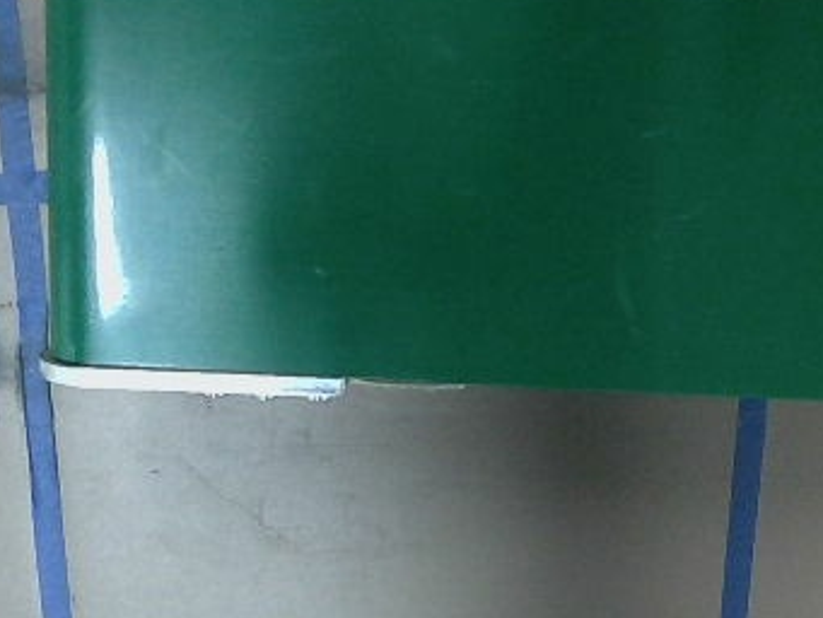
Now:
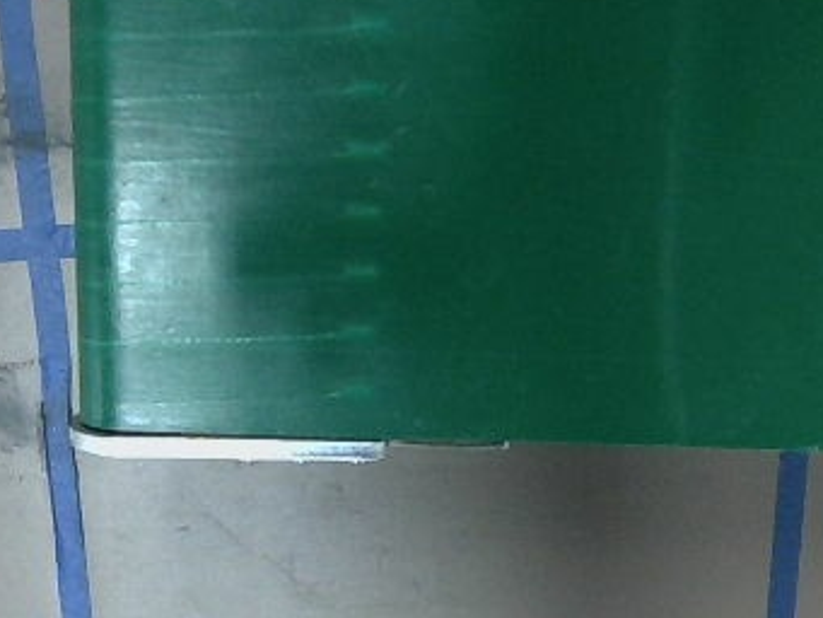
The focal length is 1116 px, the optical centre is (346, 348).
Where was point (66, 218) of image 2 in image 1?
[44, 162]
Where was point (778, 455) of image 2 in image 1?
[737, 403]
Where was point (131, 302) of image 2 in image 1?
[104, 236]
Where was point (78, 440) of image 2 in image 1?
[50, 372]
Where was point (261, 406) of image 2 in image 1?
[235, 343]
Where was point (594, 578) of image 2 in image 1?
[556, 528]
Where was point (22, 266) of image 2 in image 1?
[2, 210]
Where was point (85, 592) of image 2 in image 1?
[60, 532]
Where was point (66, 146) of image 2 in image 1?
[43, 91]
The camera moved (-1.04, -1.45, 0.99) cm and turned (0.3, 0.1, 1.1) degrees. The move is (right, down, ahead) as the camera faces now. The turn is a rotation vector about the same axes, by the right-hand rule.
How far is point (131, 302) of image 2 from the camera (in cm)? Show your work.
Same point in image 1: (104, 236)
Lens distortion: small
Without the rotation = (104, 236) rotated by (-0.3, -0.1, -1.1) degrees = (100, 247)
Disparity in y = 247 - 302 = -55 px
Pixels from centre = 247 - 348 = -101 px
Depth = (focal length · move down - pixels from centre · move ahead) / disparity = (1116 · (-1.45) - (-101) · 0.99) / (-55) = (-1618.2 - (-99.99)) / (-55) = -1518.21 / (-55) = 27.6 cm
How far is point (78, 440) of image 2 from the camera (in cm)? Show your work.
Same point in image 1: (50, 372)
Lens distortion: small
Without the rotation = (50, 372) rotated by (-0.3, -0.1, -1.1) degrees = (48, 384)
Disparity in y = 384 - 440 = -56 px
Pixels from centre = 384 - 348 = 36 px
Depth = (focal length · move down - pixels from centre · move ahead) / disparity = (1116 · (-1.45) - 36 · 0.99) / (-56) = (-1618.2 - 35.64) / (-56) = -1653.84 / (-56) = 29.5 cm
